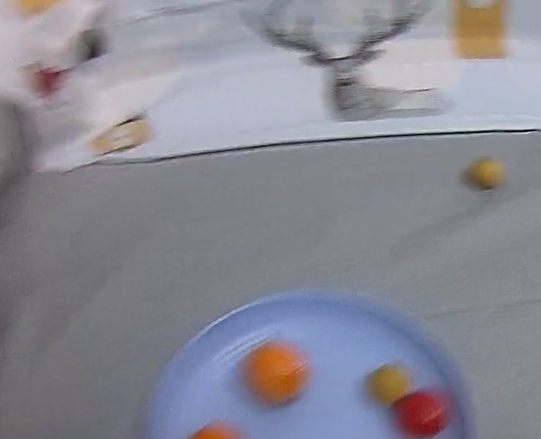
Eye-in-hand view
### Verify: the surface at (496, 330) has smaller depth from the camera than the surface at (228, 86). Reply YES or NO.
YES

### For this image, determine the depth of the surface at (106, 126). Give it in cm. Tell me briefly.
The z-distance from the camera to the surface at (106, 126) is 59.7 cm.

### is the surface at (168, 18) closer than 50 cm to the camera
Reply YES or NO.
NO

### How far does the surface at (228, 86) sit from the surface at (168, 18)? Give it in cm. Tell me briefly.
Taking depth into account, the surface at (168, 18) and the surface at (228, 86) are 10.4 cm apart.

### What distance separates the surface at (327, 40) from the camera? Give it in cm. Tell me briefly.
The distance from the camera to the surface at (327, 40) is 63.2 cm.

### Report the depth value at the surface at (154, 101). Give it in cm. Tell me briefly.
The surface at (154, 101) is at a depth of 61.8 cm.

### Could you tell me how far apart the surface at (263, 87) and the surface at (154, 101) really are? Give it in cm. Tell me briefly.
The surface at (154, 101) lies at a distance from the surface at (263, 87) of about 11.5 cm.

